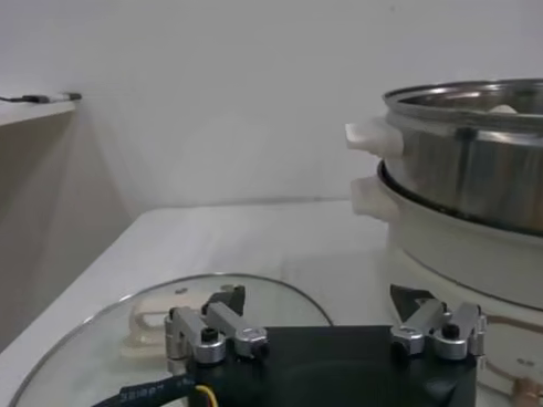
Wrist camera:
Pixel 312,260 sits 491 mm from the camera.
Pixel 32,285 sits 817 mm from the camera.
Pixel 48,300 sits 828 mm from the camera.
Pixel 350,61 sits 597 mm from the camera.
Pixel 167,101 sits 650 mm from the camera.
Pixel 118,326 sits 398 mm from the camera.
